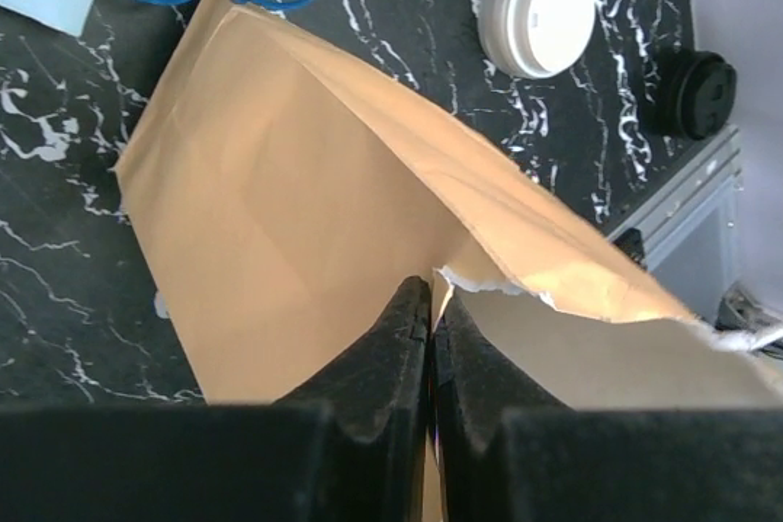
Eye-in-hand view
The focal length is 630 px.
**Question:** In 3D, how far are the fingertips from the brown paper bag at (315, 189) in inches? Roughly is fine. Answer in a sentence.
**Answer:** From the fingertips, the distance to the brown paper bag comes to 2in.

